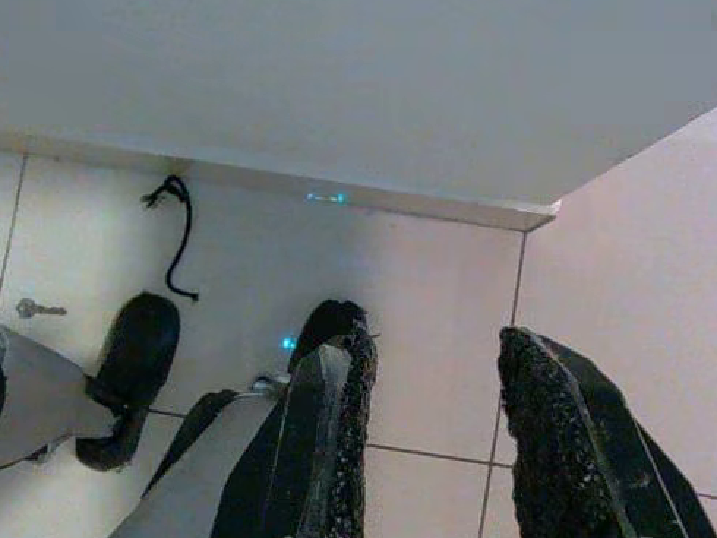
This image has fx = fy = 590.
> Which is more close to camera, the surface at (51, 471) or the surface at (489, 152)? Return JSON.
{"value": "surface at (489, 152)"}
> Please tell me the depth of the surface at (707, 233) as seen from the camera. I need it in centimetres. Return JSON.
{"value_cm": 64.4}
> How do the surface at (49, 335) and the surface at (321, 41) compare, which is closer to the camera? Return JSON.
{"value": "surface at (321, 41)"}
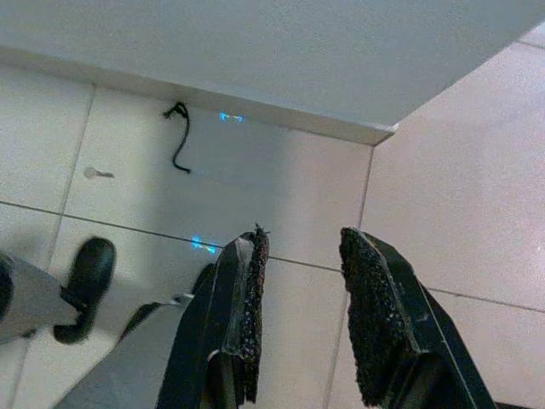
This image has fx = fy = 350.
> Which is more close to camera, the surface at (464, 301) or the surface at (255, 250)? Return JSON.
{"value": "surface at (255, 250)"}
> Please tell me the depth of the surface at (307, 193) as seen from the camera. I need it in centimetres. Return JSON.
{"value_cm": 69.5}
